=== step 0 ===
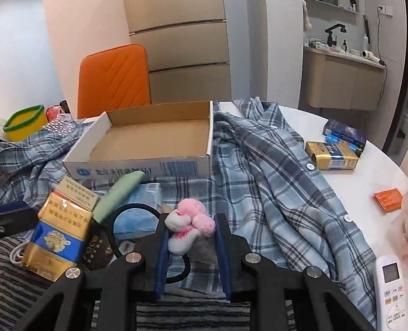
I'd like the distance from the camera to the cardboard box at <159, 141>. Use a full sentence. The cardboard box at <159, 141> is at a depth of 36.0 cm.
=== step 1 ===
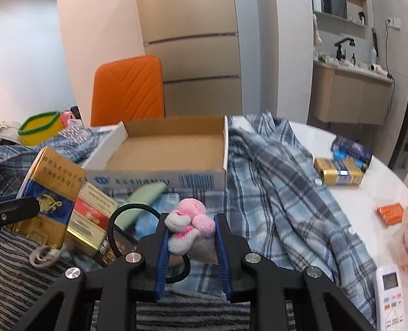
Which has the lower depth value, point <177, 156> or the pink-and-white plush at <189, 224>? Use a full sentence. Depth-wise, of point <177, 156> and the pink-and-white plush at <189, 224>, the nearer is the pink-and-white plush at <189, 224>.
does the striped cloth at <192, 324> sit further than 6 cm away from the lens yes
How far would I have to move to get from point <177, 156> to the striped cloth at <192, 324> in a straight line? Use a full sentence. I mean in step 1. The distance of point <177, 156> from the striped cloth at <192, 324> is about 29.4 cm.
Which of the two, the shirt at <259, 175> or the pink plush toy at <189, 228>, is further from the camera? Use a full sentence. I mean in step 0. Given the shirt at <259, 175> and the pink plush toy at <189, 228>, the farther one from the lens is the shirt.
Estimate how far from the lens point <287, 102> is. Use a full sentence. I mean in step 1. The range from the camera to point <287, 102> is 118.1 cm.
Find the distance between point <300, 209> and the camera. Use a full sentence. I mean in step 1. Relative to the camera, point <300, 209> sits at a depth of 23.2 cm.
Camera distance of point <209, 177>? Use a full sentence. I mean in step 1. The z-distance from the camera to point <209, 177> is 27.6 cm.
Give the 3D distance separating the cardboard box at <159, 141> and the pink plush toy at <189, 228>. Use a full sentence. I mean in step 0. The distance from the cardboard box at <159, 141> to the pink plush toy at <189, 228> is 27.6 cm.
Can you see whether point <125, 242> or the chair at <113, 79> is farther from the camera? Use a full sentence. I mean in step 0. Of point <125, 242> and the chair at <113, 79>, the camera is farther from the chair at <113, 79>.
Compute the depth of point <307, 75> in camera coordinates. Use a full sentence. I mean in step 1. Along the camera's viewing axis, point <307, 75> is 106.3 cm out.
